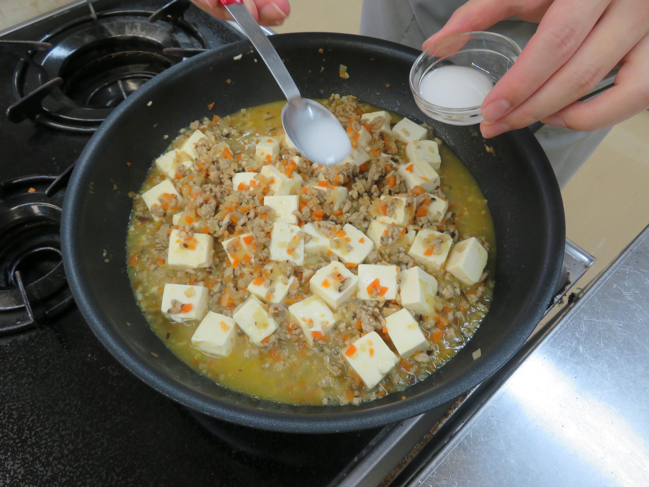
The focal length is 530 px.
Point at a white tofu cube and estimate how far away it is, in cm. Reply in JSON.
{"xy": [370, 358], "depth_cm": 28.5}
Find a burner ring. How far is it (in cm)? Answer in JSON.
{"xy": [100, 35], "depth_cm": 39.5}
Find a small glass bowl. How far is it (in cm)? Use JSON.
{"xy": [468, 56], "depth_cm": 30.8}
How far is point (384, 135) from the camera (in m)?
0.368
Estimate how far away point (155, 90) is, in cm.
34.0
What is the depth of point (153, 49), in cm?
40.5
